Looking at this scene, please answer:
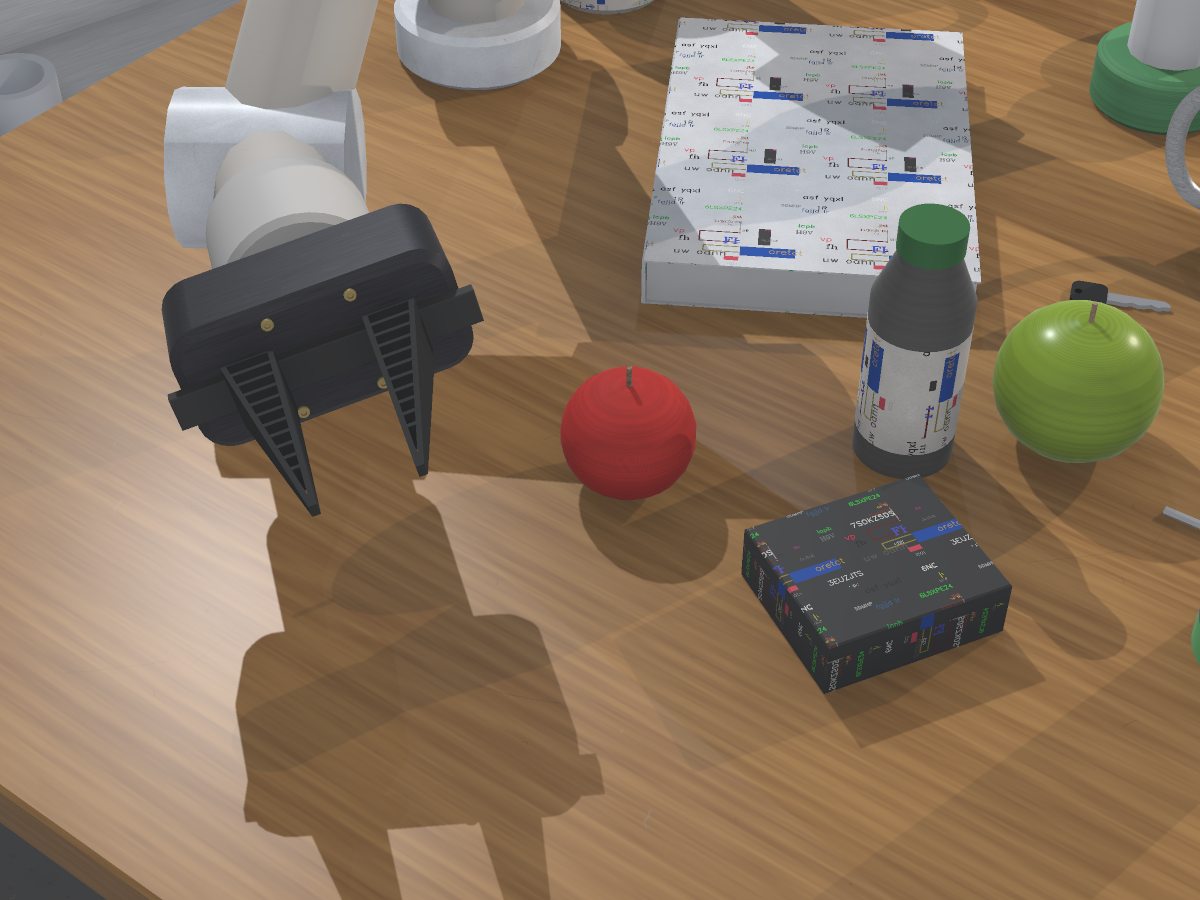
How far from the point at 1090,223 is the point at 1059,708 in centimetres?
34.8

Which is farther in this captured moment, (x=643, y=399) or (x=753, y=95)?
(x=753, y=95)

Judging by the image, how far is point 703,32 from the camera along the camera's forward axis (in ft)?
3.611

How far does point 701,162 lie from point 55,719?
0.456m

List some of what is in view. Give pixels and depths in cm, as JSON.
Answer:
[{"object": "key", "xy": [1113, 298], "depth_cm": 94.8}, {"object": "bottle", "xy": [916, 347], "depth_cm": 80.0}]

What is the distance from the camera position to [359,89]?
1.105 m

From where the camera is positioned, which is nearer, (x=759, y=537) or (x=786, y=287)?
(x=759, y=537)

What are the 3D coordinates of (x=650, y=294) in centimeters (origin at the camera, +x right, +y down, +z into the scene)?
(2.6, -8.0, 94.8)

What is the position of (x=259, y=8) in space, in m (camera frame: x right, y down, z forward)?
(-0.158, -0.205, 0.859)

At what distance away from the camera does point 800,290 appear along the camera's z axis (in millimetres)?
936

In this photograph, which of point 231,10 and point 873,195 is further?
point 231,10

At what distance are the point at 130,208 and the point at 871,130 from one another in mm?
409

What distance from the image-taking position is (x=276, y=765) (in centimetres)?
73.0

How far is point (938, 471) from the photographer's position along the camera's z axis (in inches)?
33.69

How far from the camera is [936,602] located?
75.5cm

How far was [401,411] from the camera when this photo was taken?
671 mm

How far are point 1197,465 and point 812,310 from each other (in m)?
0.205

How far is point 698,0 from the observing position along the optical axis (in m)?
1.185
